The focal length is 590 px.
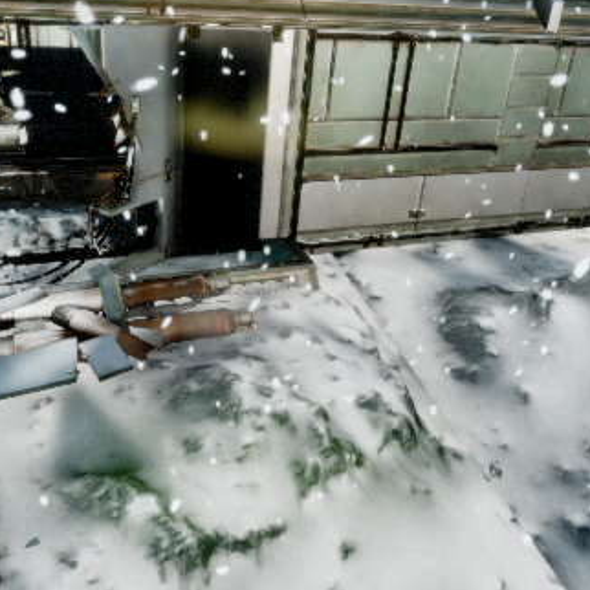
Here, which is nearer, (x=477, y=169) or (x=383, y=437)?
(x=383, y=437)

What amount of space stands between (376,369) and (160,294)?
2.44 meters

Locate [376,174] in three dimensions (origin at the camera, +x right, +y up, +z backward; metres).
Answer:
(1.06, 1.62, -7.72)

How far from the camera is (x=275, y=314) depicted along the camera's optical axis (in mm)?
6435

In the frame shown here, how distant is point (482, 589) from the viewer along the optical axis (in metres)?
4.74

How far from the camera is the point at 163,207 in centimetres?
663

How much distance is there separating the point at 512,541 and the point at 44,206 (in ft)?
25.1

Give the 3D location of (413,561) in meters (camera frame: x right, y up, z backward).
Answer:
(0.83, -1.89, -4.69)

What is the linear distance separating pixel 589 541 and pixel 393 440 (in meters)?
1.75

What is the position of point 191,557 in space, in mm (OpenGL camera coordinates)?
(-681, -1643, -3995)

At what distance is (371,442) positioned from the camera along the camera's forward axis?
5.07m

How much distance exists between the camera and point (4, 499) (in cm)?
433

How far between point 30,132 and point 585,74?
33.6ft

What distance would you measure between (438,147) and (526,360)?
3.00 m

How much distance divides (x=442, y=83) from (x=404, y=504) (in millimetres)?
5083

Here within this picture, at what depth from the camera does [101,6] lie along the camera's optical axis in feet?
18.9

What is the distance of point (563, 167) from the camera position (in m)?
8.91

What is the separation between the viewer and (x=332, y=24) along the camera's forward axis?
6749 millimetres

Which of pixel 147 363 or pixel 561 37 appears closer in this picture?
pixel 147 363

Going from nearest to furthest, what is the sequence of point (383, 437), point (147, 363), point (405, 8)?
point (383, 437)
point (147, 363)
point (405, 8)

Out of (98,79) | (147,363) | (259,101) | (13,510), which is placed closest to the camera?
(13,510)

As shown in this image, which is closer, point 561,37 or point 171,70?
point 171,70

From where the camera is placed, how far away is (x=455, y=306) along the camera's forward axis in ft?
23.5
